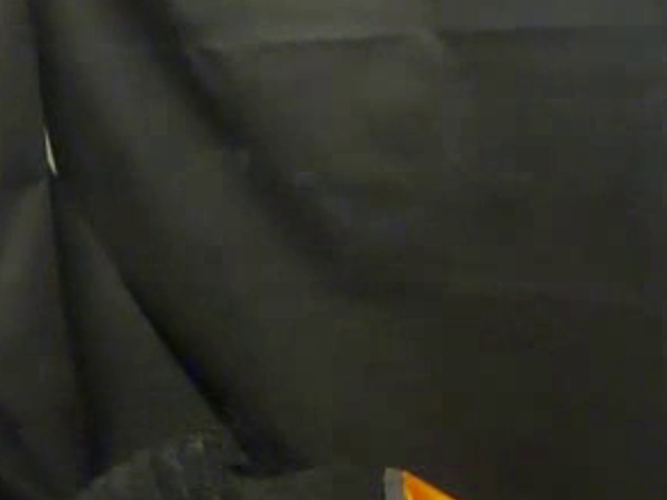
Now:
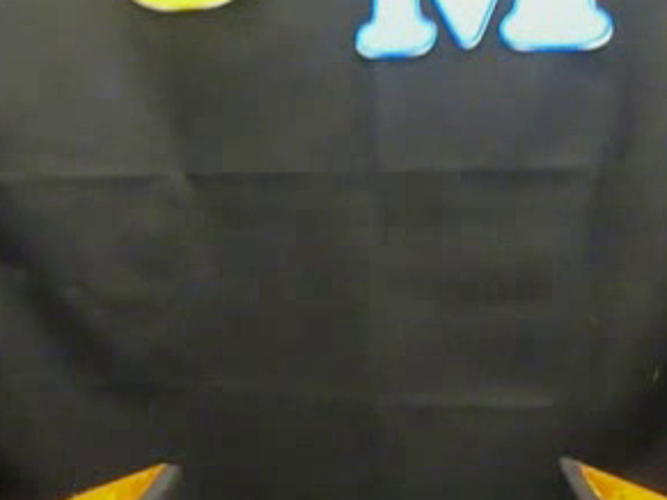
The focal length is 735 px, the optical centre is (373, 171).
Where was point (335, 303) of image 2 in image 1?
[624, 190]
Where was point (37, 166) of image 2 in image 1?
[265, 33]
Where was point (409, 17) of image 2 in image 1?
out of view
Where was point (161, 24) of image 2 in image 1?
out of view
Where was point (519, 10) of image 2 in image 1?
out of view
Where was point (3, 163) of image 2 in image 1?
[224, 33]
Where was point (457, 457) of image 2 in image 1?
out of view
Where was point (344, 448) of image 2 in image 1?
[620, 366]
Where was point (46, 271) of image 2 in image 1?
[278, 155]
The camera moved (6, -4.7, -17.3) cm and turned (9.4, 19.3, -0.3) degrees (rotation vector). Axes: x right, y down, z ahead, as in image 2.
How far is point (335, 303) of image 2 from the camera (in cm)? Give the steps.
Same point in image 1: (624, 190)
Lens distortion: too large to triangulate
Estimated depth ≈ 104.7 cm
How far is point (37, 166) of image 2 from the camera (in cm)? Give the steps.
Same point in image 1: (265, 33)
Lens distortion: too large to triangulate
Estimated depth ≈ 104.3 cm
